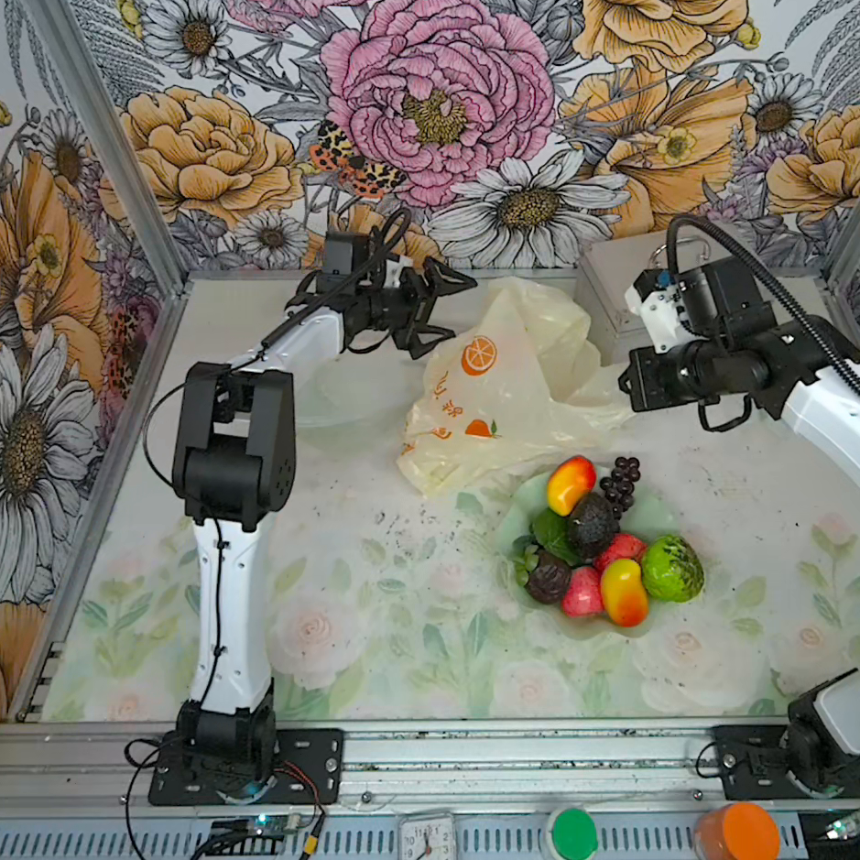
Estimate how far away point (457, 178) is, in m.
1.14
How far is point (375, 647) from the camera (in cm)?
83.7
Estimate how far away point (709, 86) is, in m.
1.03
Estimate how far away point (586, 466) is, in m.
0.90
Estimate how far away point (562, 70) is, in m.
1.00
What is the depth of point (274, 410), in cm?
60.8
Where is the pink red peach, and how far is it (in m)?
(582, 597), 0.815 m
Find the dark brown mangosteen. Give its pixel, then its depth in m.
(549, 581), 0.808 m
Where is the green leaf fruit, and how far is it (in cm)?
(551, 530), 86.4 cm
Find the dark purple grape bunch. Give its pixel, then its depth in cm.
(618, 486), 90.5 cm
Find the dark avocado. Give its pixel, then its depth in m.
(595, 520), 0.830 m
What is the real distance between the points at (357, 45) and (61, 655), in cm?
86.9
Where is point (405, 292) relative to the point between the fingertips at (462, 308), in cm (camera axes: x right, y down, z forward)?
-7.6, -1.8, -6.8
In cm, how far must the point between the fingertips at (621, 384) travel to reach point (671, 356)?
12.4
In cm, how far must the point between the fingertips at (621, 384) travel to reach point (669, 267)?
16.7
